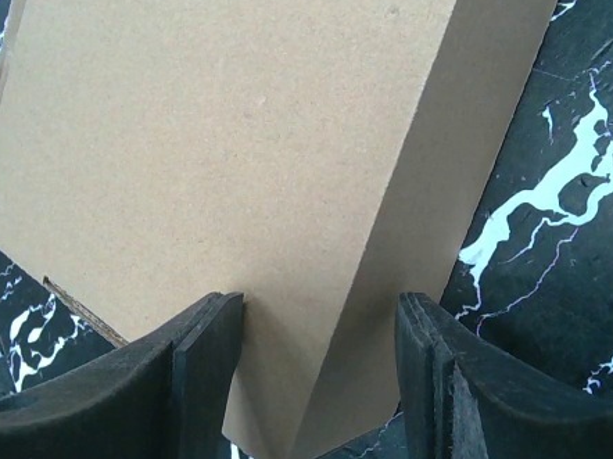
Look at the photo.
Looking down the gripper's axis, the fingertips are behind the paper box at <257, 101> by 0.040 meters.
The left-right offset of the paper box at <257, 101> with respect to the end effector is 0.014 meters left.
